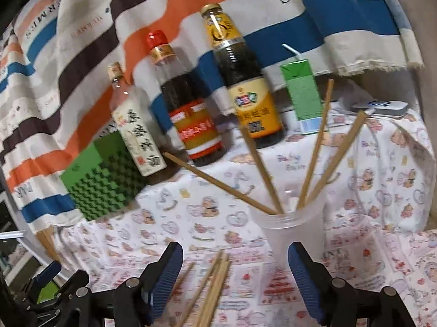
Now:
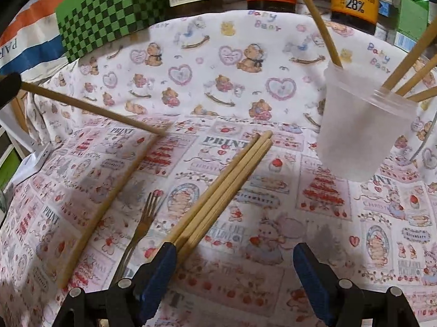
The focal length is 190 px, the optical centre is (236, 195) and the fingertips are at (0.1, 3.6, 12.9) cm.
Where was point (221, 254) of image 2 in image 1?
out of view
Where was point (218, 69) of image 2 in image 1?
[192, 220]
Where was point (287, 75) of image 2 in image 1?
[236, 209]
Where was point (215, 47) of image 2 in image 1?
[183, 207]
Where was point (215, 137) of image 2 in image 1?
[206, 268]
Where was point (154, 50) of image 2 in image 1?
[146, 214]
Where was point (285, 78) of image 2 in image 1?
[236, 212]
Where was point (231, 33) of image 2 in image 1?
[188, 196]
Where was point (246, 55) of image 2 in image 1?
[204, 206]
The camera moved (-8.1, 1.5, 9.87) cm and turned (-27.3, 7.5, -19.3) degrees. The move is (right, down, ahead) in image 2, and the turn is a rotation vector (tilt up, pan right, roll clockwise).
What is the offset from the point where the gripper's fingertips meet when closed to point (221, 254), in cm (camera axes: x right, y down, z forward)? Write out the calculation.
Same point in image 1: out of view, so can't triangulate
Estimated depth ≈ 13.0 cm
Right of the camera ≈ -1.1 cm
Down from the camera ≈ 4.2 cm
From the fingertips = (right, down, depth) - fingertips = (-1.1, 4.2, 13.0) - (0.1, 3.6, 12.9) = (-1.2, 0.6, 0.1) cm
Would the fingertips close on that exact spot? yes
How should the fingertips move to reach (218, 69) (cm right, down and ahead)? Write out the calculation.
Same point in image 1: (192, 220)
Lens distortion: noticeable, but triangulation still works here
Corrected for the turn = (192, 220) rotated by (27.3, -7.5, 19.3) degrees = (170, 104)
Shift in x = 170 - 218 = -48 px
Pixels from centre = 170 - 236 = -66 px
Depth = (focal length × move right - pixels from centre × move ahead) / shift = (190 × (-8.1) - (-66) × 9.87) / (-48) = (-1539 - (-651.42)) / (-48) = -887.58 / (-48) = 18.5 cm
Right of the camera ≈ -2.1 cm
Down from the camera ≈ -14.7 cm
From the fingertips = (right, down, depth) - fingertips = (-2.1, -14.7, 18.5) - (0.1, 3.6, 12.9) = (-2.2, -18.3, 5.6) cm
Would the fingertips close on that exact spot? no
